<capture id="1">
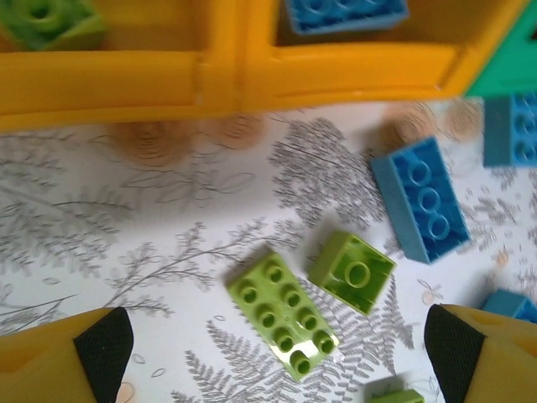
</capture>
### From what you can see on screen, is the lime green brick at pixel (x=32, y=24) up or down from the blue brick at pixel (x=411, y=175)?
up

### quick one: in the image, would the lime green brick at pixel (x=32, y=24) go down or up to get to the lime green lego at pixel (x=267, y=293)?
down

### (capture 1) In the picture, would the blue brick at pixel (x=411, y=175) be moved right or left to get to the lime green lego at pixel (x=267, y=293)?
left

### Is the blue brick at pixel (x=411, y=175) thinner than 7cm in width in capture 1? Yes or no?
Yes.

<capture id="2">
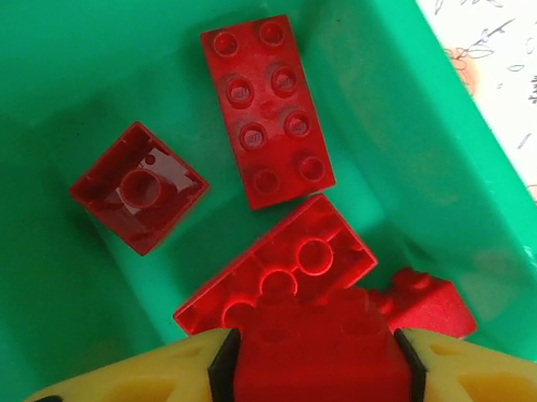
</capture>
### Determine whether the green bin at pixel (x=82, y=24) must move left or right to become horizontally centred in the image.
right

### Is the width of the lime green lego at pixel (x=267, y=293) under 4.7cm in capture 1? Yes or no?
Yes.

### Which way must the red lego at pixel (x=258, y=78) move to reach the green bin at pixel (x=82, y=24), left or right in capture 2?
left

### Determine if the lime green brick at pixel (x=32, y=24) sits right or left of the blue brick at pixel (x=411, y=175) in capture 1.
left

